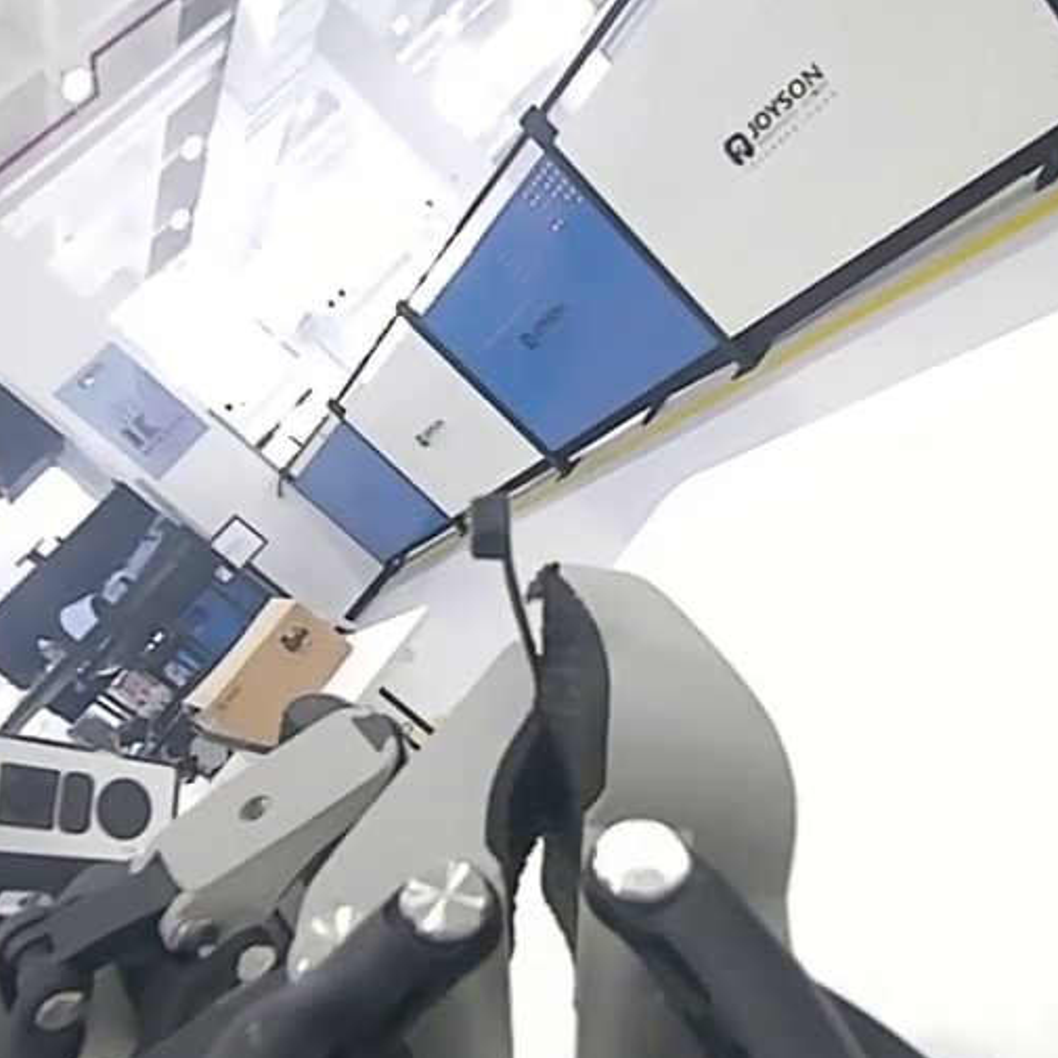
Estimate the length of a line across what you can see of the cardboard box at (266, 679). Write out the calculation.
True span ≈ 26.7 cm
Endpoints: (219, 735), (319, 619)
Apparent span = √((319 - 219)² + (735 - 619)²) = 153 px
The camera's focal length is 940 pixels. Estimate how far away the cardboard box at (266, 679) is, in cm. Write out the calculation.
Distance from the camera = focal length × true span / apparent span = 940 × 26.7 / 153 = 164.0 cm
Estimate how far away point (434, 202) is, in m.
5.312
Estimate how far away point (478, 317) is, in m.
3.331
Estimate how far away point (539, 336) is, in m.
3.249
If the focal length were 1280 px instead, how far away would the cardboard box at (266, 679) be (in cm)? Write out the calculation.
Distance from the camera = focal length × true span / apparent span = 1280 × 26.7 / 153 = 223.4 cm
